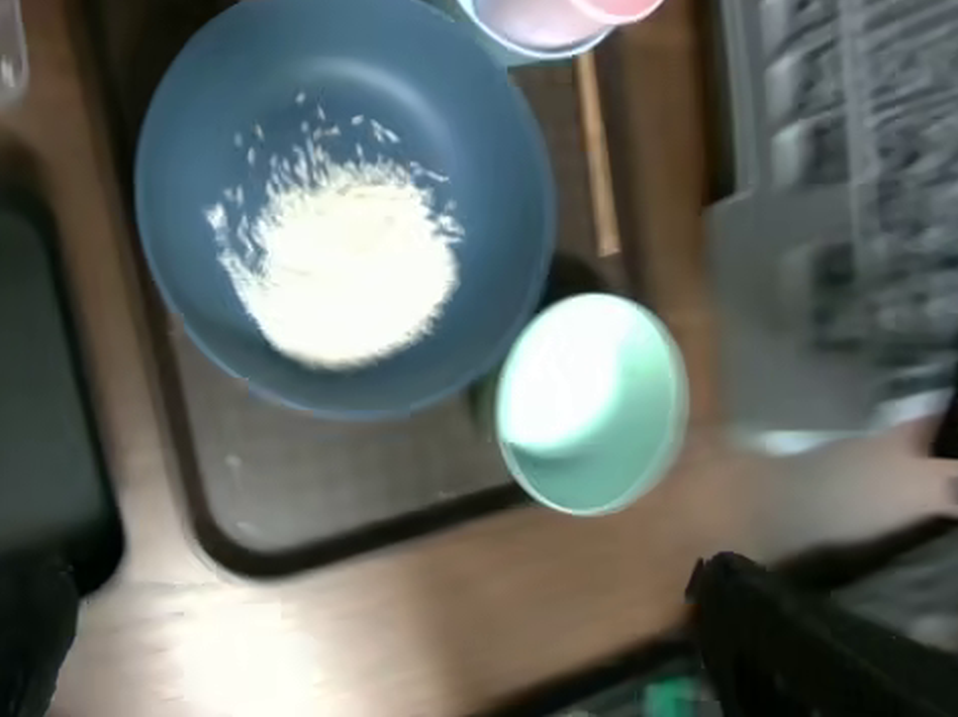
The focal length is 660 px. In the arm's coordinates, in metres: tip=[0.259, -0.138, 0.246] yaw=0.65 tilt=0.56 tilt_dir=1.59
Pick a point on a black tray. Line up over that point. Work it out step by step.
Black tray: at (312, 491)
Spot straight below the gripper: (206, 412)
Gap right in the picture ≈ 0.056 m
Gap up in the picture ≈ -0.044 m
Picture right, in the arm's axes = (cos(yaw), sin(yaw)) = (cos(0.65), sin(0.65)) = (0.796, 0.605)
Picture up, in the arm's axes = (-sin(yaw), cos(yaw)) = (-0.605, 0.796)
Move = gap right × picture right + gap up × picture up = 0.056 × (0.796, 0.605) + (-0.044) × (-0.605, 0.796) = (0.071, -0.001) m
New position = tip + move = (0.259, -0.138) + (0.071, -0.001) = (0.330, -0.139) m
Length of the move = √(0.071² + (-0.001)²) = 0.071 m
Lined up before moving (within 0.02 m)? 0.071 ≥ 0.02, so no
